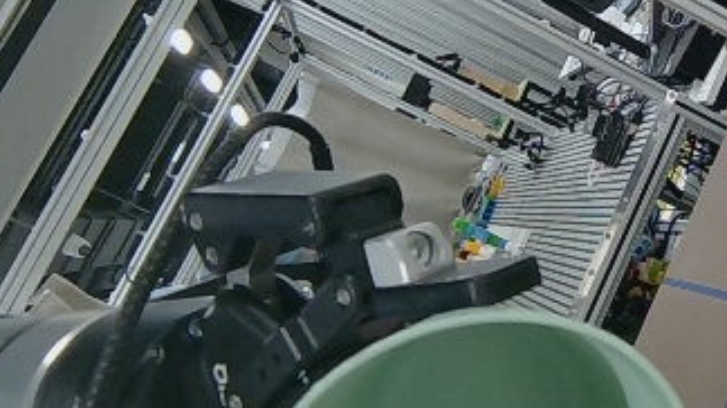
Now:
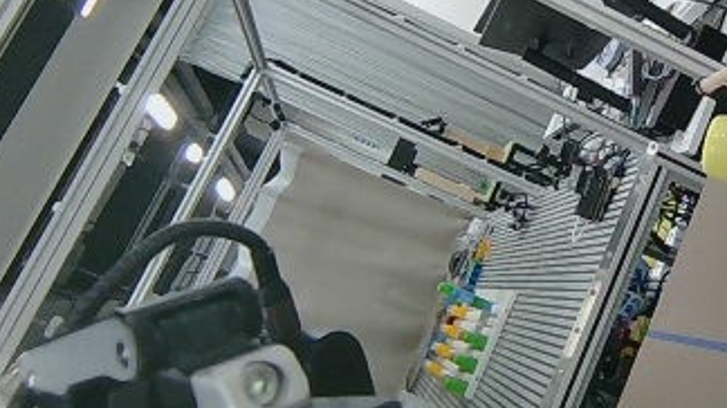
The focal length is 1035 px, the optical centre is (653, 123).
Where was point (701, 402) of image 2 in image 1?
[717, 351]
